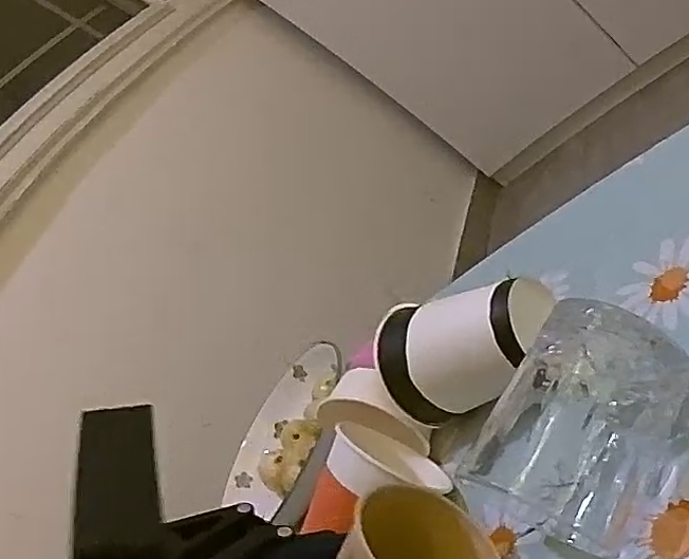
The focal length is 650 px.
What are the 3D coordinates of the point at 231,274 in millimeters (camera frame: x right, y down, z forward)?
(-199, -16, 1145)

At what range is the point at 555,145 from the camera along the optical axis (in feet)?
5.38

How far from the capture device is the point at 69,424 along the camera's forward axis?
84.4 centimetres

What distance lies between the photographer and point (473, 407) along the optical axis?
0.37 meters

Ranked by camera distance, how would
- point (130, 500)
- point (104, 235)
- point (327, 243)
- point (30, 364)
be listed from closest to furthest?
point (130, 500)
point (30, 364)
point (104, 235)
point (327, 243)

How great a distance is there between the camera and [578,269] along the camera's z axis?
0.38 metres

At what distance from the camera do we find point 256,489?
620mm

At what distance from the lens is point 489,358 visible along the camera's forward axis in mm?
330

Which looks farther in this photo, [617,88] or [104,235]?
[617,88]

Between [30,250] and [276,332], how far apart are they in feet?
1.49

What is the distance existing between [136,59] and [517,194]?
1.00 m

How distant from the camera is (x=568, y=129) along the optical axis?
5.250ft

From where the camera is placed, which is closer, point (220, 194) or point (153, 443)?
point (153, 443)

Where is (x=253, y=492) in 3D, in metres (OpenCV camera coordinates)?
(-0.096, 0.205, 0.619)

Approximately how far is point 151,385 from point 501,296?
73.7 centimetres

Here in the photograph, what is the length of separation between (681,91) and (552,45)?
327 mm

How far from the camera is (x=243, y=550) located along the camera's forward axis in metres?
0.28

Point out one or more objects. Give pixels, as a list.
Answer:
- clear glass mug (587, 431)
